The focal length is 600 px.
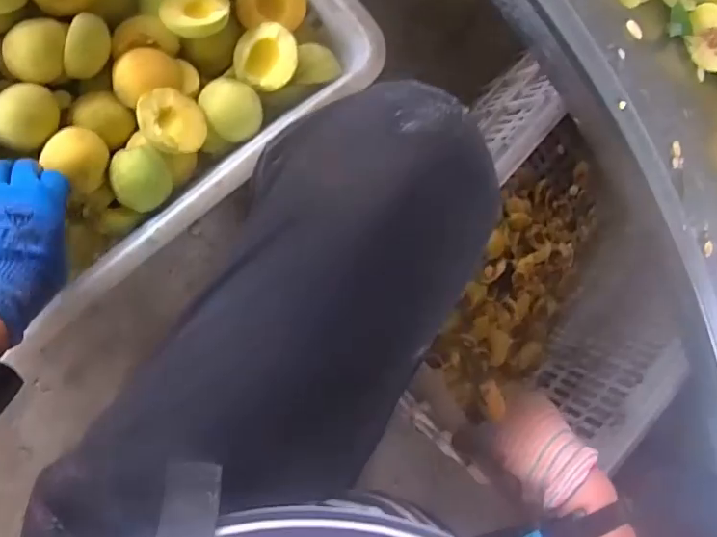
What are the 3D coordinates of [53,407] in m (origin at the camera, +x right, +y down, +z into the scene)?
(-0.385, 0.178, 0.669)

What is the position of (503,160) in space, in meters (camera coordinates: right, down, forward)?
(0.135, -0.096, 0.522)

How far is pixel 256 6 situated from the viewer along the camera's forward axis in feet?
1.613

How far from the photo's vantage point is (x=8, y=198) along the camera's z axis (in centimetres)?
36.4

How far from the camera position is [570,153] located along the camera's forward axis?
911 mm

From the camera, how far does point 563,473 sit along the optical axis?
0.432 meters

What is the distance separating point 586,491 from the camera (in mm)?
422

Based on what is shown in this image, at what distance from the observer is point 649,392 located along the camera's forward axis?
63.4 centimetres

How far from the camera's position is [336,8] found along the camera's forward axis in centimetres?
47.9

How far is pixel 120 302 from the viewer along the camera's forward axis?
0.688m

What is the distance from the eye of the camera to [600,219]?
0.931 metres
